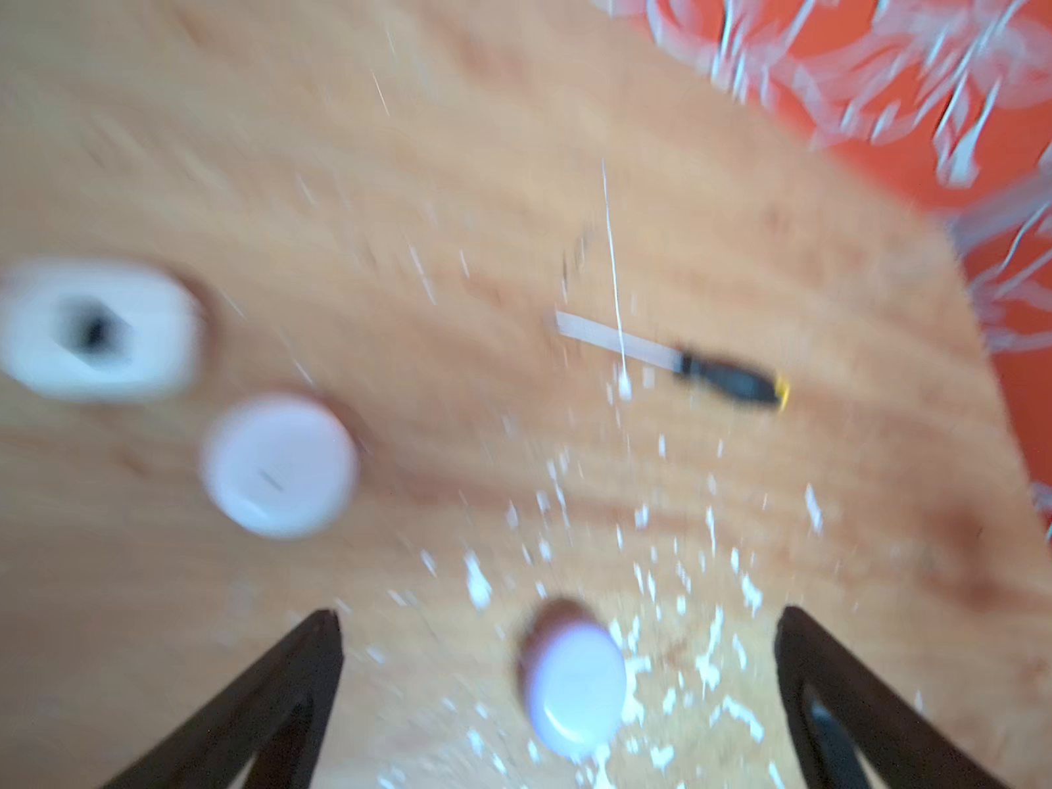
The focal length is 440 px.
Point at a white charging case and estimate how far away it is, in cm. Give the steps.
Pixel: (93, 330)
Endpoints: (88, 401), (95, 259)
Apparent size = sqrt((95 - 88)**2 + (401 - 259)**2) = 142 px
Real size ~ 5.0 cm
Depth = focal length * real size / apparent size = 440 * 5.0 / 142 = 15.5 cm
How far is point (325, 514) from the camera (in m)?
0.177
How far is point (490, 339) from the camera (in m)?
0.253
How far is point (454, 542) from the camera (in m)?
0.210
